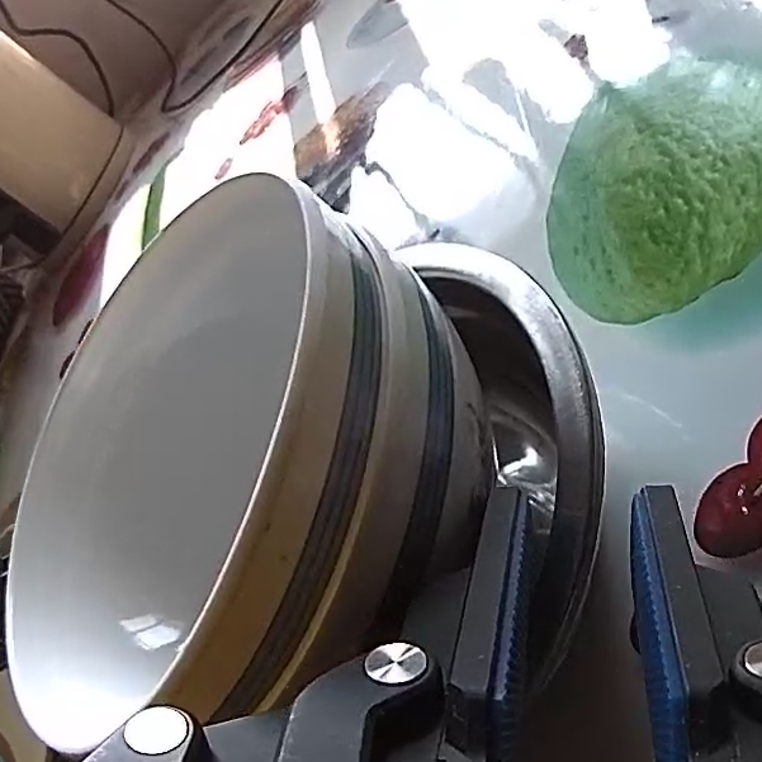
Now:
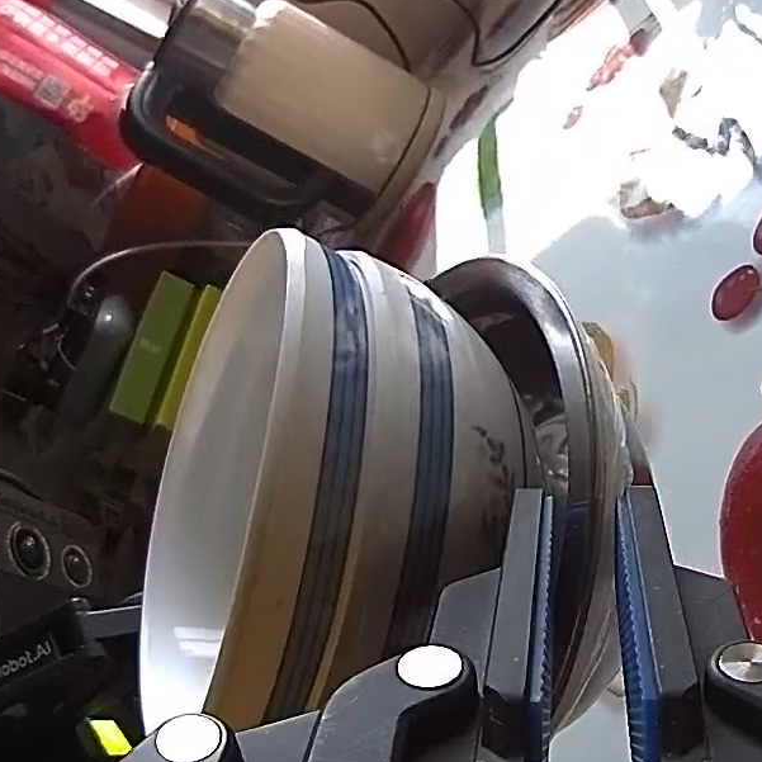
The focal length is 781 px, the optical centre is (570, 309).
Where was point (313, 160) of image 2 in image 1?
[7, 195]
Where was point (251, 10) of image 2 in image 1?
out of view
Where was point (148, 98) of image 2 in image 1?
out of view
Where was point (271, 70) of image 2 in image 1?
out of view
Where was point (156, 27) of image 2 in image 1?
out of view
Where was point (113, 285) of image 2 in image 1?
out of view
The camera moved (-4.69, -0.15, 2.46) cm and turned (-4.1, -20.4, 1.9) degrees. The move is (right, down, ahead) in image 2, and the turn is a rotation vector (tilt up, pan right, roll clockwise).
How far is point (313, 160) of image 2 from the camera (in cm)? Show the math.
In image 1: (7, 195)
Lens distortion: too large to triangulate
Depth by eye: about 59.3 cm
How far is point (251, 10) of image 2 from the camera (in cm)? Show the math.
In image 1: out of view, so can't triangulate
Depth by eye: about 56.4 cm
